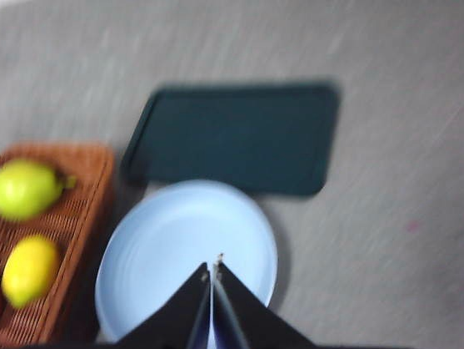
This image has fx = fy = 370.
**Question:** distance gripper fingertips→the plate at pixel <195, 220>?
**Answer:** 313 mm.

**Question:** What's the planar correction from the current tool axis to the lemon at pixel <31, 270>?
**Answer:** Left by 201 mm / down by 153 mm.

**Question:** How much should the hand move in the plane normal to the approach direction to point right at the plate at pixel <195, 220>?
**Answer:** Left by 20 mm / down by 109 mm.

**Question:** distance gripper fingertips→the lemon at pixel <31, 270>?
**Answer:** 361 mm.

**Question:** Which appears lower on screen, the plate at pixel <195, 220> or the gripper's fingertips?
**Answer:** The gripper's fingertips.

